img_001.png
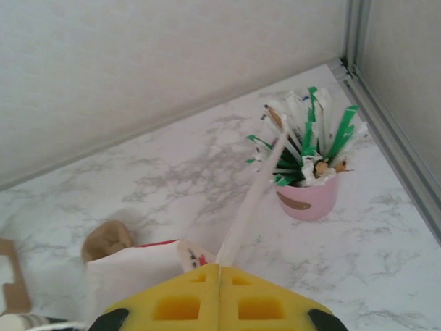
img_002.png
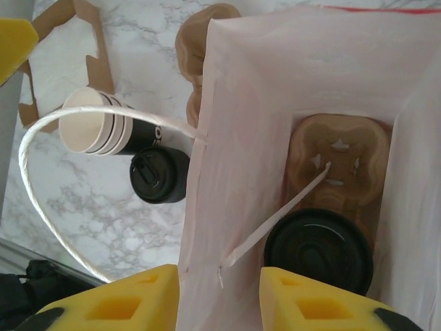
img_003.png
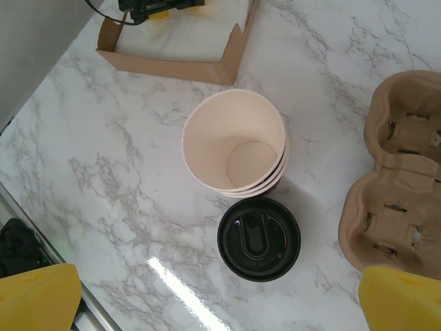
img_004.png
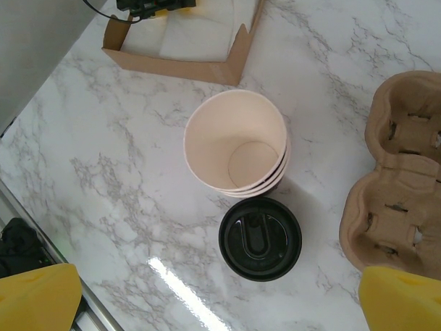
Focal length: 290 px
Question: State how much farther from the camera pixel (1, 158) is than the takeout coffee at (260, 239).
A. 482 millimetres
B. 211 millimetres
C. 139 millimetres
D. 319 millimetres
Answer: B.

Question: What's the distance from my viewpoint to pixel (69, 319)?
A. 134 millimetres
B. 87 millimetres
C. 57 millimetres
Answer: B.

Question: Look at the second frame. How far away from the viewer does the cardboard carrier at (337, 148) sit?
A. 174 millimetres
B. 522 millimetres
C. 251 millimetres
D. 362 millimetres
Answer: D.

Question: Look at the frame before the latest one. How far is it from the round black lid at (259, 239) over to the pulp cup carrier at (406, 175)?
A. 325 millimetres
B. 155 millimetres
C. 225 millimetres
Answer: B.

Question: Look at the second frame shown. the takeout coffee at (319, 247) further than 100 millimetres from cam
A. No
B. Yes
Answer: B.

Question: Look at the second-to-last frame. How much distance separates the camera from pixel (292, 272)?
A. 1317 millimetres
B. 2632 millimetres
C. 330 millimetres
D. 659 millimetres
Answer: C.

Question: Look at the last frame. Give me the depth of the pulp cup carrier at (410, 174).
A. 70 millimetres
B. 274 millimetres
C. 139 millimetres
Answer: B.

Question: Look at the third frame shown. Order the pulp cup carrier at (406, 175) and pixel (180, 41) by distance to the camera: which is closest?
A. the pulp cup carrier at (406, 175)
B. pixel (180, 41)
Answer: A.

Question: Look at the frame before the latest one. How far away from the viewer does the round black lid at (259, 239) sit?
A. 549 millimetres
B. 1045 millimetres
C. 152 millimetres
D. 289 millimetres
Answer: D.

